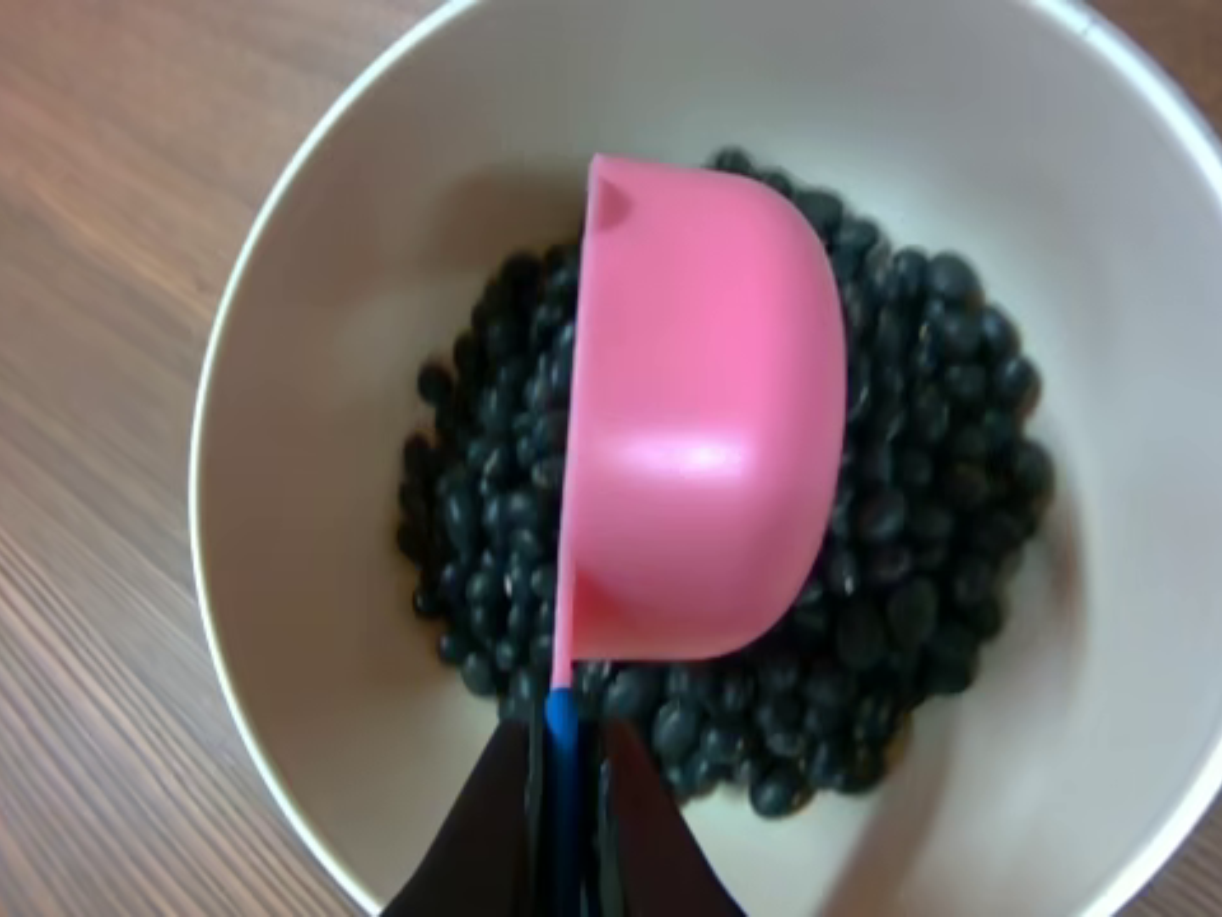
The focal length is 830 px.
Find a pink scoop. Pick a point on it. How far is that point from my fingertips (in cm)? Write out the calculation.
Where the fingertips would meet: pixel (567, 759), depth ≈ 9.5 cm
Pink scoop: pixel (706, 434), depth ≈ 9.3 cm
Ahead = object depth − fingertip depth = 9.3 − 9.5 = -0.2 cm
Right of the fingertips ≈ 1.6 cm
Down from the fingertips ≈ -3.7 cm
Distance = √(ahead² + right² + down²) = √((-0.2)² + 1.6² + (-3.7)²) = 4.0 cm
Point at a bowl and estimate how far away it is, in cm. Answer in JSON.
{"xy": [994, 126], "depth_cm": 12.7}
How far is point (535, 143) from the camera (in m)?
0.17
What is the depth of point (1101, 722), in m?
0.12
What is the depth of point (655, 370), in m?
0.09
